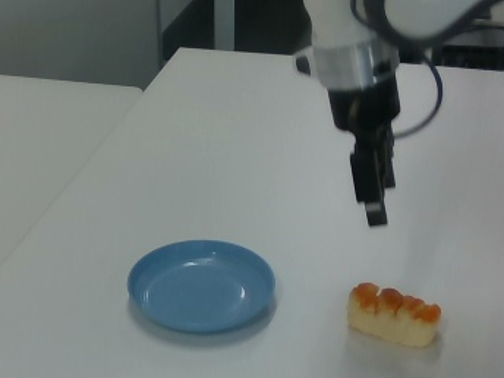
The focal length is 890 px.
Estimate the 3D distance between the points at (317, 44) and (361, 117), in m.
0.095
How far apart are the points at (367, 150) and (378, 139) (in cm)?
3.6
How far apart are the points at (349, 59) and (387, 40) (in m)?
0.092
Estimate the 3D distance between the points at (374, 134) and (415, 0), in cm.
21.4
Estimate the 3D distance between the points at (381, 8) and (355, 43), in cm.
10.8
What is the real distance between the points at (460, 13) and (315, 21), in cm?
17.8
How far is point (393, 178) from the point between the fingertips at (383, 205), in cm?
4.7
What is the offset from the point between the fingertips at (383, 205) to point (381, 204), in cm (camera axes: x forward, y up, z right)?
-5.5, -0.4, -1.8
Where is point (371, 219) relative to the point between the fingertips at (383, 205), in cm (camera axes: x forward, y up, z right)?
-4.7, -2.0, -2.7
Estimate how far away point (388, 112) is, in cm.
99.2
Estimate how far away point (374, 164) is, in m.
0.985
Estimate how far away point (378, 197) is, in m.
1.000
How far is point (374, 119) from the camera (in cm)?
99.1
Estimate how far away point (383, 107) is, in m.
0.987
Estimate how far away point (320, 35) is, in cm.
96.1
